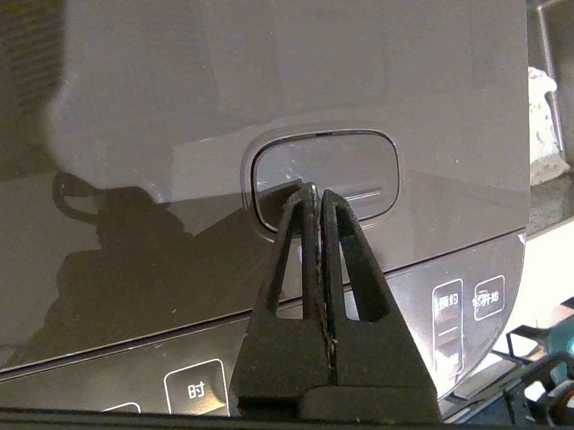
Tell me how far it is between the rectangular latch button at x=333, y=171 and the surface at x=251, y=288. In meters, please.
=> 0.052m
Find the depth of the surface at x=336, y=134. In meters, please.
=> 0.143m
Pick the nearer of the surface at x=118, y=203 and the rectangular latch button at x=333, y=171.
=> the surface at x=118, y=203
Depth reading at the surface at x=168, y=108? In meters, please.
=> 0.117m
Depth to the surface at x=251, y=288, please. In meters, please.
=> 0.132m
